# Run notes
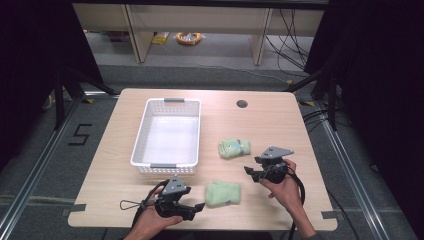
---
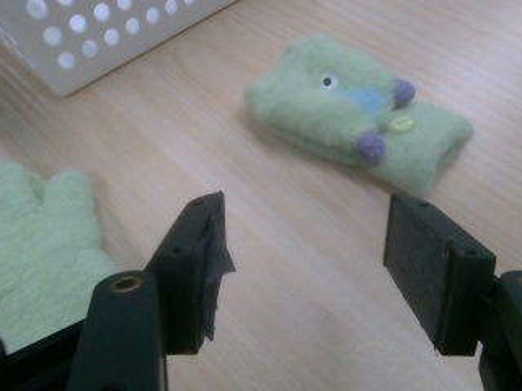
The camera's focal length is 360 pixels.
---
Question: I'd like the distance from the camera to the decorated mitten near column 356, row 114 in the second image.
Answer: 17.7 cm

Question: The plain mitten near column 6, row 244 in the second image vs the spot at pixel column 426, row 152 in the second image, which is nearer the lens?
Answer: the plain mitten near column 6, row 244 in the second image

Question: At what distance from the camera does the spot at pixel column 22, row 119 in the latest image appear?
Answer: 21.2 cm

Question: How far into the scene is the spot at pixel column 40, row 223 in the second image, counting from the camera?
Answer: 15.3 cm

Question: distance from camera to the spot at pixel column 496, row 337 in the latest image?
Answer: 6.5 cm

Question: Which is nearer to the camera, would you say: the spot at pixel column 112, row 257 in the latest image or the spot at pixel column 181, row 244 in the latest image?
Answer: the spot at pixel column 181, row 244 in the latest image

